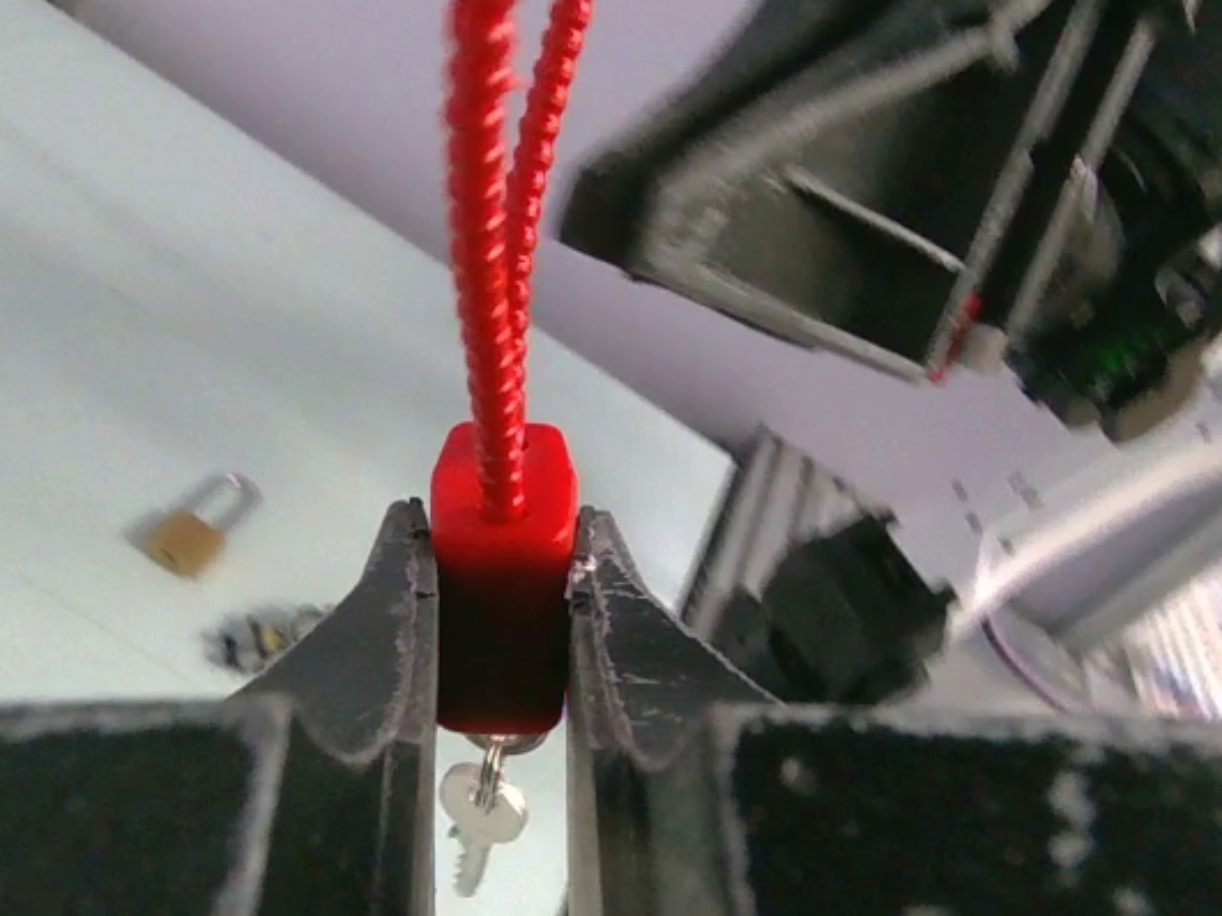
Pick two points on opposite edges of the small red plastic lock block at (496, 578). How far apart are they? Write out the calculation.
Physical size ≈ 1.5 cm
Endpoints: (440, 578), (567, 578)
Apparent size = 567 - 440 = 127 px
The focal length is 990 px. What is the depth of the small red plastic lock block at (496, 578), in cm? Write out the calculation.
Distance = focal length × physical size / apparent size = 990 × 1.5 / 127 = 11.7 cm
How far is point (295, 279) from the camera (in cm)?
68.9
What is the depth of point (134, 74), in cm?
78.9
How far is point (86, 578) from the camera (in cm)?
44.9
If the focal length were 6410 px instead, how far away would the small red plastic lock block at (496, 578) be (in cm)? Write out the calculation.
Distance = focal length × physical size / apparent size = 6410 × 1.5 / 127 = 75.7 cm
